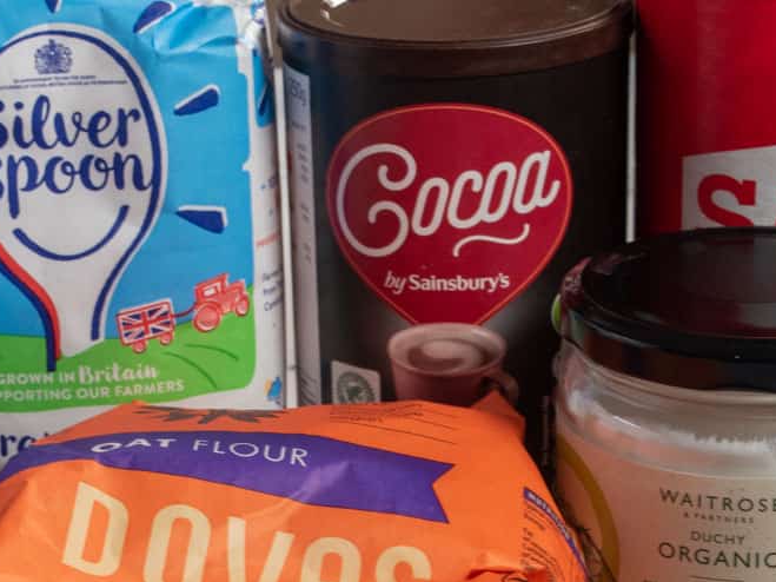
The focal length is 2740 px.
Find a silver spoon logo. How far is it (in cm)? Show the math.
Location: (60, 172)
Edges: (54, 28), (68, 354)
Size in pixels = √((68 − 54)² + (354 − 28)²) = 326 px
Actual size ≈ 8.3 cm
Depth = focal length × actual size ÷ size in pixels = 2740 × 8.3 ÷ 326 = 69.8 cm
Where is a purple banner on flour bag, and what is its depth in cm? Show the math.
Location: (266, 465)
Edges: (21, 452), (449, 469)
Size in pixels = √((449 − 21)² + (469 − 452)²) = 428 px
Actual size ≈ 9.6 cm
Depth = focal length × actual size ÷ size in pixels = 2740 × 9.6 ÷ 428 = 61.5 cm
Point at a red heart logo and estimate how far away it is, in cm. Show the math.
Location: (449, 206)
Edges: (330, 210), (570, 206)
Size in pixels = √((570 − 330)² + (210 − 206)²) = 240 px
Actual size ≈ 5.9 cm
Depth = focal length × actual size ÷ size in pixels = 2740 × 5.9 ÷ 240 = 67.4 cm
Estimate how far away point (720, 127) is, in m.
0.667
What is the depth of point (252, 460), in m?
0.616
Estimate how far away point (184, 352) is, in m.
0.715
